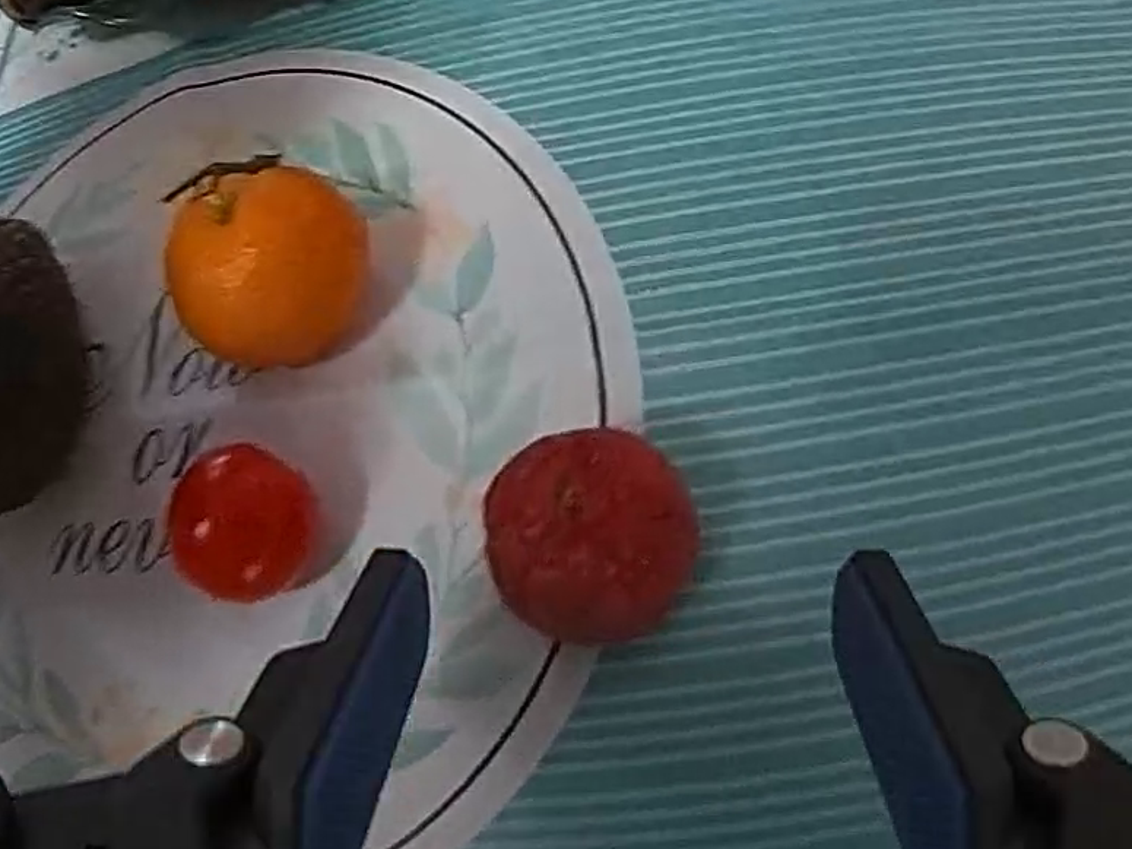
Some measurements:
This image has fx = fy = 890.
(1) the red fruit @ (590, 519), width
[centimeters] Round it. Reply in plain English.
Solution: Measured across, the red fruit @ (590, 519) comes to 3 cm.
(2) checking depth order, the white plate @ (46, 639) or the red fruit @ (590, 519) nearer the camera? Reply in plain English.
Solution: In this photo, of the white plate @ (46, 639) and the red fruit @ (590, 519), the one closer to the camera is the red fruit.
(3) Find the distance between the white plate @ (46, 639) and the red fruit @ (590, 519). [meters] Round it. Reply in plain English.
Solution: The 3D distance between the white plate @ (46, 639) and the red fruit @ (590, 519) comes to 0.13 m.
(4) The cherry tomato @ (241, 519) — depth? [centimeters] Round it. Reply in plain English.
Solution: In this image, the depth of the cherry tomato @ (241, 519) is roughly 14 cm.
